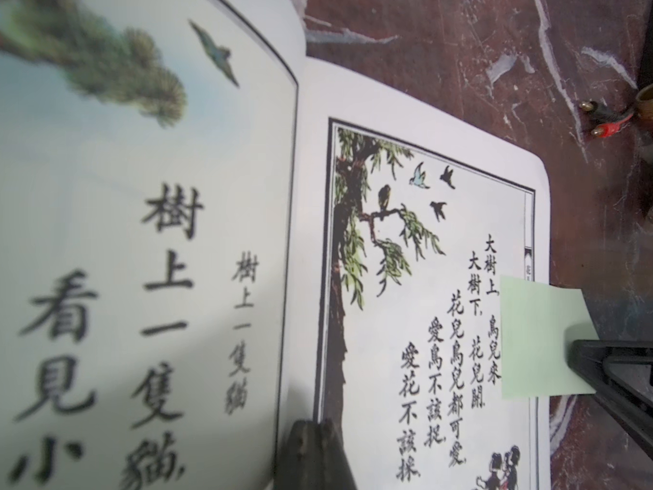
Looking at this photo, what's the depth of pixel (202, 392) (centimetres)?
Its depth is about 7.7 cm.
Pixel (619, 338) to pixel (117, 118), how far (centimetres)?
About 31.2 cm apart.
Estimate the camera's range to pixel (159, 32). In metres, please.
It's roughly 0.064 m from the lens.
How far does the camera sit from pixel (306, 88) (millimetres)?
Estimated at 107 mm.
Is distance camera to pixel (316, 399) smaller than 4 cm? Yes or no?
No
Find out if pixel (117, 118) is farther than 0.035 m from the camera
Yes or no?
Yes
